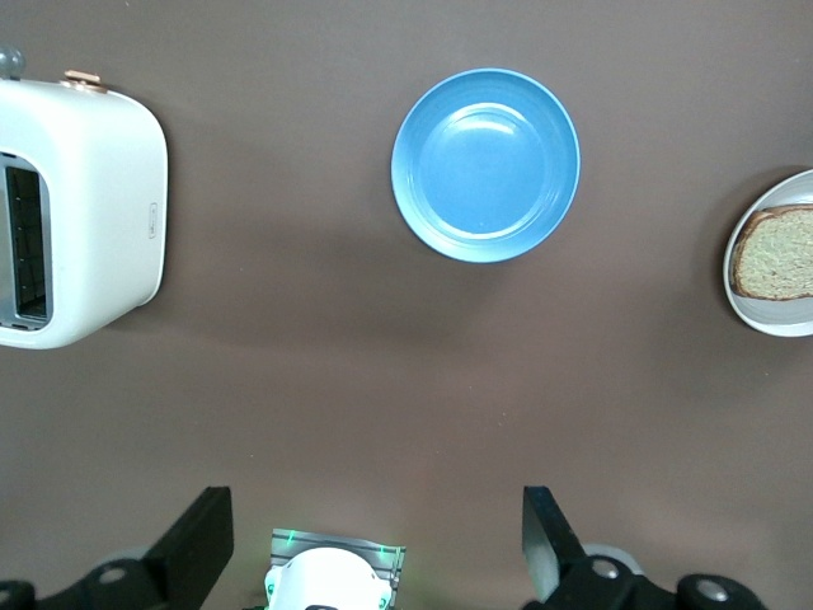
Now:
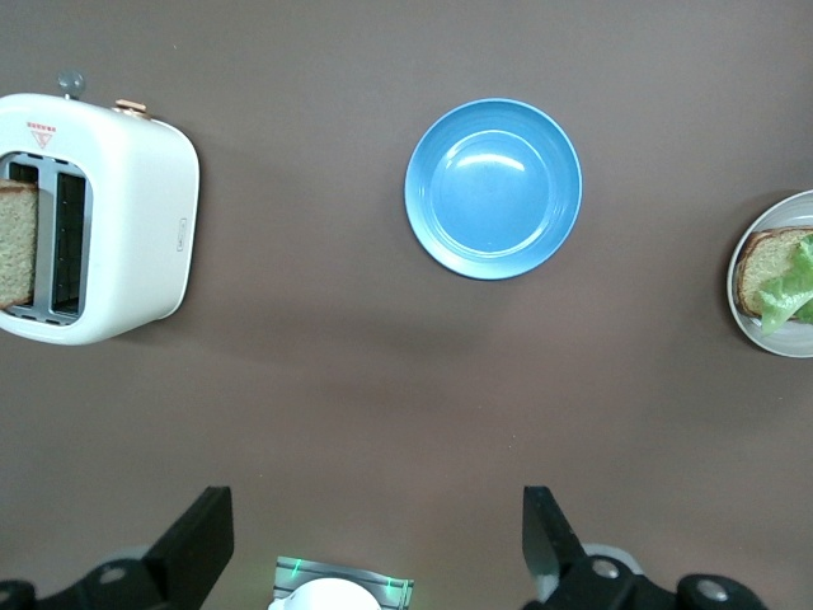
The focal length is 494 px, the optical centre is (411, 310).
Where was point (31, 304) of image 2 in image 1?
out of view
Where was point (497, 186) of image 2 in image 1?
[490, 163]
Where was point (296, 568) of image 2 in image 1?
[291, 538]
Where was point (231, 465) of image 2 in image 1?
[221, 447]
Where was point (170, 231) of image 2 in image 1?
[140, 219]
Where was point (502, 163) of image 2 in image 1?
[495, 138]
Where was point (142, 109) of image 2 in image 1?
[96, 81]
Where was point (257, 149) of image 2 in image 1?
[229, 123]
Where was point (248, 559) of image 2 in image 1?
[243, 532]
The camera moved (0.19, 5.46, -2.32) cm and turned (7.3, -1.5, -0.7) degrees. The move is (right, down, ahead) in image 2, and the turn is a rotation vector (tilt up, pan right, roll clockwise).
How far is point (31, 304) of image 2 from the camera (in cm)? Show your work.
Same point in image 1: out of view, so can't triangulate
Depth by eye ≈ 46.4 cm
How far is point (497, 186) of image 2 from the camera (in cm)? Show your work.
Same point in image 1: (490, 163)
Lens distortion: small
Without the rotation = (490, 163) rotated by (-7.3, 1.5, 0.7) degrees = (502, 230)
Shift in y = 230 - 186 = 44 px
Pixels from centre = 230 - 310 = -80 px
Depth = (focal length × move down - pixels from centre × move ahead) / shift = (494 × 5.46 - (-80) × (-2.32)) / 44 = (2697.24 - 185.6) / 44 = 2511.64 / 44 = 57.1 cm
